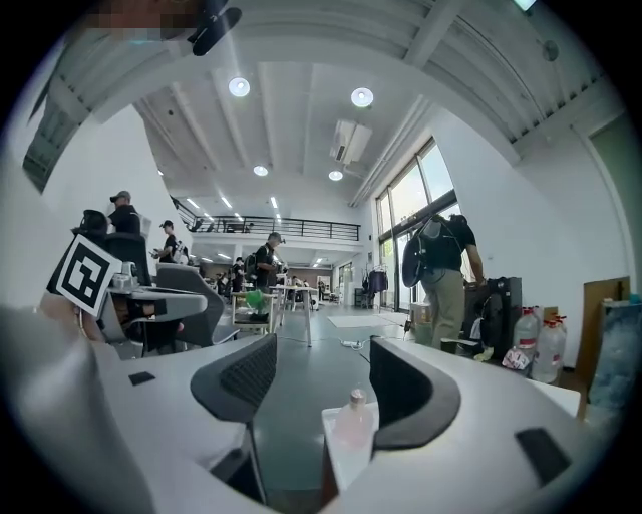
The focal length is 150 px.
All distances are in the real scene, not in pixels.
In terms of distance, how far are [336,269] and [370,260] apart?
2246mm

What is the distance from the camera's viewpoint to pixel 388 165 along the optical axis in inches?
177.93

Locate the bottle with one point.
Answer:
[354,422]

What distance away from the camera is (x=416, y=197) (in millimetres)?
3867

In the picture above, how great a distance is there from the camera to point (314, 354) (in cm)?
160.3

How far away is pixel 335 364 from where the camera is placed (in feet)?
4.47

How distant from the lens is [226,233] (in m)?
5.93

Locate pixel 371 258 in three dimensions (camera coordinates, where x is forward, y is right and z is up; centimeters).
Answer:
(585.7, 198.8, 2.1)

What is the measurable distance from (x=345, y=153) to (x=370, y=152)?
1126 mm

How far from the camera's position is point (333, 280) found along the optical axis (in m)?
7.73

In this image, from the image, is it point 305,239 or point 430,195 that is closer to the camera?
point 430,195

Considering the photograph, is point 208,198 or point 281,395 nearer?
point 281,395

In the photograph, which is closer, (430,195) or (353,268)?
(430,195)

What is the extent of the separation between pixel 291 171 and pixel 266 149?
1.52m

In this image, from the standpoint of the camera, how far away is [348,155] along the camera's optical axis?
4672 millimetres

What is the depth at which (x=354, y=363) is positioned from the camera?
1377 millimetres

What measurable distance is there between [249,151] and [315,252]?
18.032 feet

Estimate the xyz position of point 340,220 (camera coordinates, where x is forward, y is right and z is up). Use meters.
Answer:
(6.974, 0.889, 1.822)
